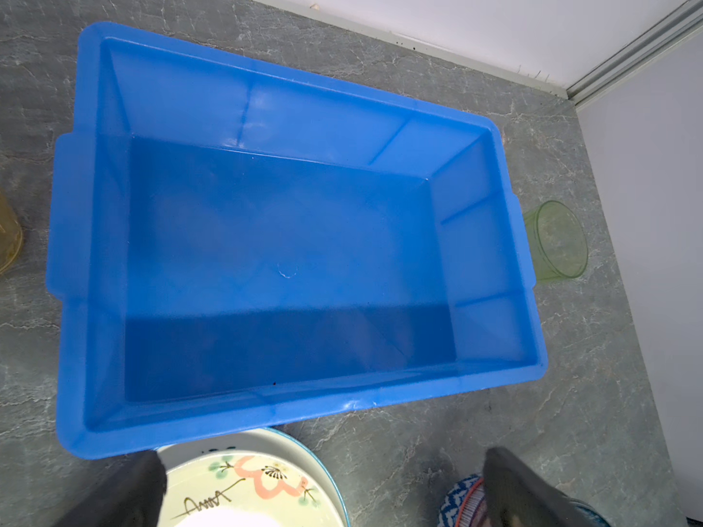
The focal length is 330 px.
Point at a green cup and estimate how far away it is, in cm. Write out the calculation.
Location: (553, 226)
Opposite edges: (548, 200), (565, 279)
Apparent size = sqrt((565 - 548)^2 + (279 - 200)^2) = 81 px
Physical size ≈ 8.2 cm
Depth = focal length * physical size / apparent size = 330 * 8.2 / 81 = 33.4 cm
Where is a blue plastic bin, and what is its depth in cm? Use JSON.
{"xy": [289, 268], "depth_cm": 31.9}
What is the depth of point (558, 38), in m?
0.527
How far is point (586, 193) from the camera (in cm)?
55.9
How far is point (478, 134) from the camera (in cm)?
33.9
